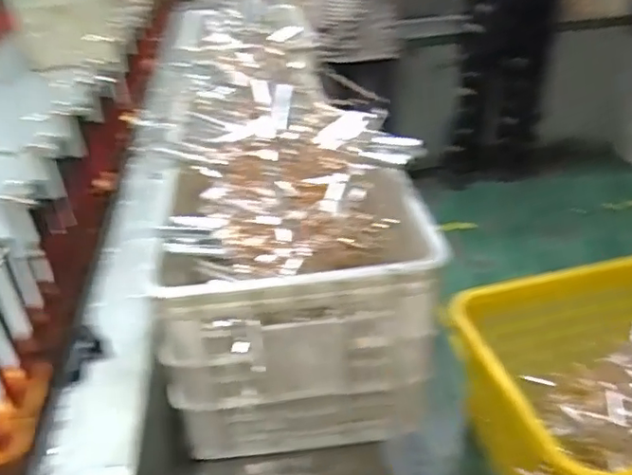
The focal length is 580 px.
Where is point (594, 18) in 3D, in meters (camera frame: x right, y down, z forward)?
(1.120, -0.879, 2.373)

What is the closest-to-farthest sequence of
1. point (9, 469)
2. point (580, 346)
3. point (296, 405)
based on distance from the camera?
point (9, 469) < point (296, 405) < point (580, 346)

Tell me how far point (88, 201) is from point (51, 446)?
479mm

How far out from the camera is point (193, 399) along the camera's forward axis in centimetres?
74.5

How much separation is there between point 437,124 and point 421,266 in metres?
2.285

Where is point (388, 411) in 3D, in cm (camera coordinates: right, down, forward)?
(9.9, 23.9, 79.7)

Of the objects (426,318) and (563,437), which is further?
(563,437)

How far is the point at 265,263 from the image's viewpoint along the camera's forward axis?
0.781 m

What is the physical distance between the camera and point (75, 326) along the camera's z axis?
76.5cm

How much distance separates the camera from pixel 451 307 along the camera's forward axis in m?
1.496

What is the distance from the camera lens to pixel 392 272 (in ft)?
2.212

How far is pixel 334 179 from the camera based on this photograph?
2.670 ft

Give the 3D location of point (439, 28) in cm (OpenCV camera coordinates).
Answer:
(52.7, -89.1, 252.0)

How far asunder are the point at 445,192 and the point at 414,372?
5.863 ft

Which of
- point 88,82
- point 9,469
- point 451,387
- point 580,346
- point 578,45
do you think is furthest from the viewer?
point 578,45

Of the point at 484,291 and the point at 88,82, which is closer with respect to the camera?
the point at 88,82

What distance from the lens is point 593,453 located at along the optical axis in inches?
54.50

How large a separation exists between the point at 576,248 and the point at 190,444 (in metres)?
2.150

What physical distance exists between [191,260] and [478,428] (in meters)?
1.078

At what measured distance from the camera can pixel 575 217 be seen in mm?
2518

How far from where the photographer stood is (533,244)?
2.590 meters

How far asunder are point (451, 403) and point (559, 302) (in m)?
0.471
